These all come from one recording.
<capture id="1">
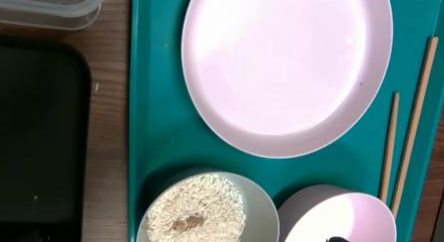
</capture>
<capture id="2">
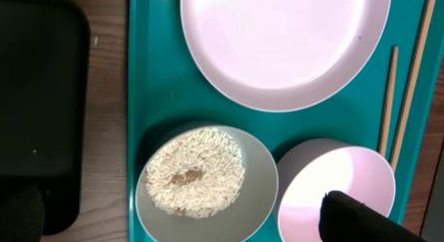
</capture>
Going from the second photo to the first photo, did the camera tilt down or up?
Up.
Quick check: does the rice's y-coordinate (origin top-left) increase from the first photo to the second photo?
No.
